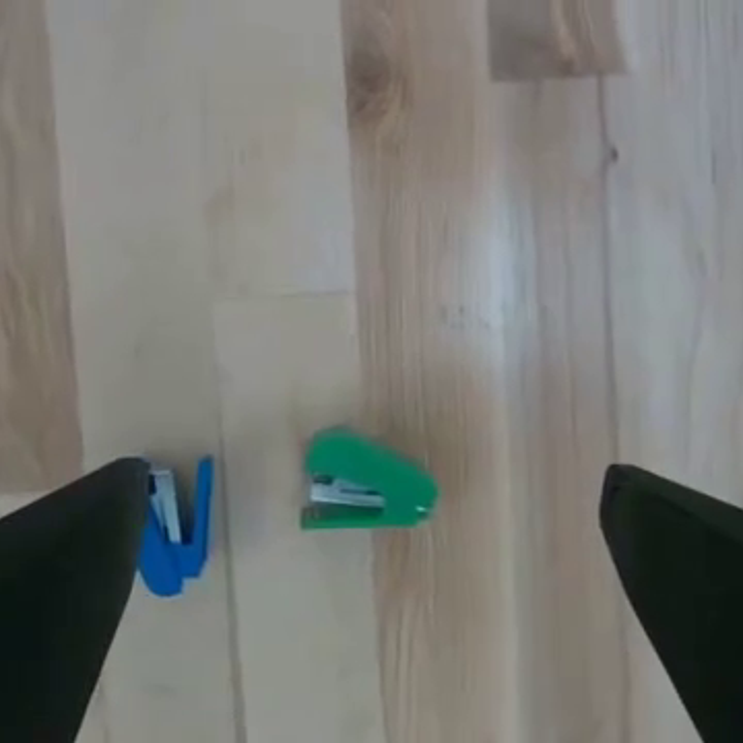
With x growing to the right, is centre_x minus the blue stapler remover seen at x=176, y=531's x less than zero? no
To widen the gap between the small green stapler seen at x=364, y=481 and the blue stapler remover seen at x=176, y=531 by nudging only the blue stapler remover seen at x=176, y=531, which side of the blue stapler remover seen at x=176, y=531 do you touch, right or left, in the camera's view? right
